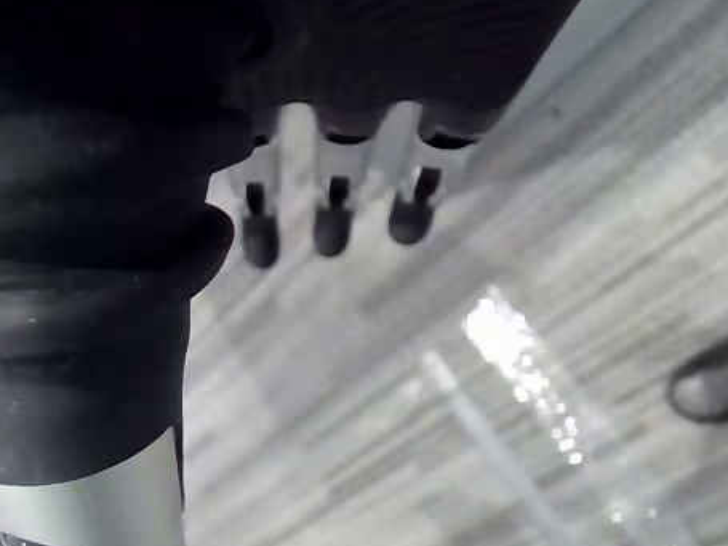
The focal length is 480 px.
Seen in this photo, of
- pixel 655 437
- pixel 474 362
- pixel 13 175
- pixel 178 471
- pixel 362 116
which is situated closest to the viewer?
pixel 13 175

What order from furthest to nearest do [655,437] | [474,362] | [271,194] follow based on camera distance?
[474,362] → [655,437] → [271,194]

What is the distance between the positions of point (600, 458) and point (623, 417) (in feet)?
0.167

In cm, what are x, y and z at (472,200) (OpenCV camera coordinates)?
(13.3, -8.7, 63.2)

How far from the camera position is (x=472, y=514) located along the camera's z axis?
1.918 ft

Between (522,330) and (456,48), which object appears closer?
(456,48)

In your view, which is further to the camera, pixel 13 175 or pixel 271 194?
pixel 271 194

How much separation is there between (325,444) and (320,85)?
2.128 feet

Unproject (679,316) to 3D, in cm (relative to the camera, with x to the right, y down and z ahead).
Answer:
(31.6, 4.6, 52.9)

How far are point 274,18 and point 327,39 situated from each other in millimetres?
18

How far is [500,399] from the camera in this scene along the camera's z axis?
59.0 centimetres

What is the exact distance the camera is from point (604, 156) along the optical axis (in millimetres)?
575

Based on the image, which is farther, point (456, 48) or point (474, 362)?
point (474, 362)

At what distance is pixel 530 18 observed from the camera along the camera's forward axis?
8.4 cm

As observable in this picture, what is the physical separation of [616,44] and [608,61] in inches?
0.75

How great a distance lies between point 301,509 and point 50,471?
0.706 metres

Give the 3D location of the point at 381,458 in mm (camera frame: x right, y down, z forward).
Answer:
(24, 249, 640)

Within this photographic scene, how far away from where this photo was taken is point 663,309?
53.5 cm

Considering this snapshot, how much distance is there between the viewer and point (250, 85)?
7.6 cm

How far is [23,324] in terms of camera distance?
0.157 feet

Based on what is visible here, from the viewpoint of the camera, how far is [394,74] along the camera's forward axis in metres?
0.094

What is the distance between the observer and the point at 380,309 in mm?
668

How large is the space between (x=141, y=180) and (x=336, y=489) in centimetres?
68.9
